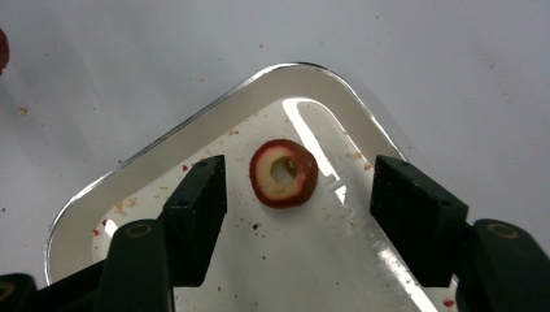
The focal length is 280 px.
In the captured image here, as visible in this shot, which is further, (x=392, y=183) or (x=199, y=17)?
(x=199, y=17)

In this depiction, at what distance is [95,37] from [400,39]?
0.162m

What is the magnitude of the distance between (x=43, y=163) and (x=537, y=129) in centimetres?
23.9

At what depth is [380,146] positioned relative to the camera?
0.116 meters

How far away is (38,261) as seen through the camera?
0.137 meters

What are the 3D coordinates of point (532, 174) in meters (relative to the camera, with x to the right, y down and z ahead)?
(0.113, 0.008, 0.122)

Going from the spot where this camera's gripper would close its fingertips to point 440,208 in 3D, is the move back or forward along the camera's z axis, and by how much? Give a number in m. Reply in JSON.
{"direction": "back", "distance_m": 0.048}

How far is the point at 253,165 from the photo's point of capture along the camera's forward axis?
4.50 inches

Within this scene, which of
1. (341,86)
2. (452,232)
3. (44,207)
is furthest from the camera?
(44,207)

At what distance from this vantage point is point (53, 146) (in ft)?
0.480

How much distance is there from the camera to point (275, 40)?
14.4 cm

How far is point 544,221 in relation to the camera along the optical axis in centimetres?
11.9

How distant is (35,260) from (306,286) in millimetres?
132

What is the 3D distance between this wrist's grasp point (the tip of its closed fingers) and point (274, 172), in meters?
0.009

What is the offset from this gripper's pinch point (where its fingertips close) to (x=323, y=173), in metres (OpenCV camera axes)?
(0.014, -0.001, 0.016)

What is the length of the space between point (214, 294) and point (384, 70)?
13.0cm

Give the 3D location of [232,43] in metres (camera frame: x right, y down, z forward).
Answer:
(-0.021, -0.059, 0.146)

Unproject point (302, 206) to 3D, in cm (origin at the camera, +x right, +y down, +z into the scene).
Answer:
(1.3, 2.2, 12.6)

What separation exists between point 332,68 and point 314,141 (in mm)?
38

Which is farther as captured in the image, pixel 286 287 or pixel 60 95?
pixel 60 95

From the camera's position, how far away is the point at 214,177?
0.088 m

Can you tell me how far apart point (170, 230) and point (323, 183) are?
77 mm

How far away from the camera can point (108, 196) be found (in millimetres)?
129

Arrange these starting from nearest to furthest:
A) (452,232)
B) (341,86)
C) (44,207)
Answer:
(452,232) < (341,86) < (44,207)

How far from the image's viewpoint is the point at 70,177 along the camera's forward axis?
14.3cm

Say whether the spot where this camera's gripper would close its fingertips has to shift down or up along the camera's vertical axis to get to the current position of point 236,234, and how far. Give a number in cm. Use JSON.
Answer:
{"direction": "down", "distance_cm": 2.7}

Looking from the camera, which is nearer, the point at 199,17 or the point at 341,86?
the point at 341,86
